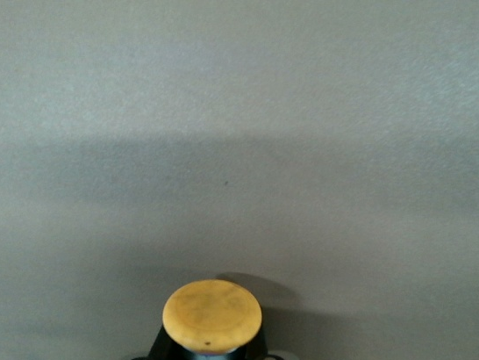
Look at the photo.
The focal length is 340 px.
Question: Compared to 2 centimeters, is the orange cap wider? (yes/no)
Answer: yes

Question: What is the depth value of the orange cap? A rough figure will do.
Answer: 13 centimeters

